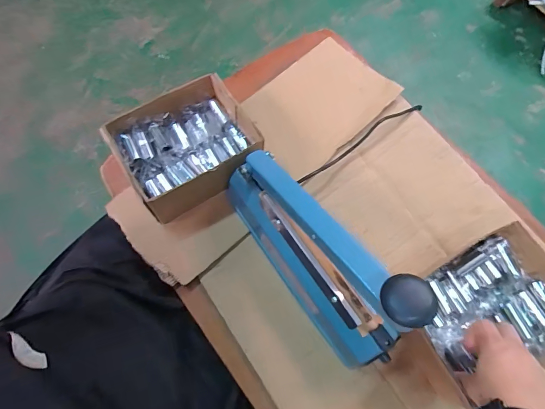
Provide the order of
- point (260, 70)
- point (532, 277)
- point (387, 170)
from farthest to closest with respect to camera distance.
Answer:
point (260, 70)
point (387, 170)
point (532, 277)

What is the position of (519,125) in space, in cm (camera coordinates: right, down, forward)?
(93.5, -30.0, 131.2)

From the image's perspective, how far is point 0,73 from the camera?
1.312m

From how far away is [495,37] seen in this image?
1470mm

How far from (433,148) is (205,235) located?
0.407 meters

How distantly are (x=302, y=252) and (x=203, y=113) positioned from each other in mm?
286

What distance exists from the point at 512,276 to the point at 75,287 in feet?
1.973

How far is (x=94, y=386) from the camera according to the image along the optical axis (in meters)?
0.301

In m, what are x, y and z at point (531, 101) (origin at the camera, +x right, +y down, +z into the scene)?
(1.008, -0.402, 1.348)

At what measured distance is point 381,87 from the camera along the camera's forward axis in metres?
0.624

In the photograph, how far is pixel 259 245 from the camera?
0.516 metres

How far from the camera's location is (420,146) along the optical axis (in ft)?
1.946

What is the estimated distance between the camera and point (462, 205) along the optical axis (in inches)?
21.66

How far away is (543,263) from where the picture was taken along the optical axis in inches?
17.54

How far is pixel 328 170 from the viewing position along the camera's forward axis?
56.9cm

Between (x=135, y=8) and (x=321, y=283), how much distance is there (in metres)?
1.491

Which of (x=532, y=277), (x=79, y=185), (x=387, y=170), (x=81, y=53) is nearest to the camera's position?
(x=532, y=277)

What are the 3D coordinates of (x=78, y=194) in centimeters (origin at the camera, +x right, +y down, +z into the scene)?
(-66.1, -3.2, 117.6)

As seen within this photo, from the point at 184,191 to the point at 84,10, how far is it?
1447 mm

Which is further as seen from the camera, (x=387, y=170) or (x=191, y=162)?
(x=387, y=170)

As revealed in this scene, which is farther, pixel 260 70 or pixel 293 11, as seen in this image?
pixel 293 11

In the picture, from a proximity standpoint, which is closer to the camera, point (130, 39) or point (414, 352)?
point (414, 352)

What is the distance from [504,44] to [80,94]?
5.708 ft
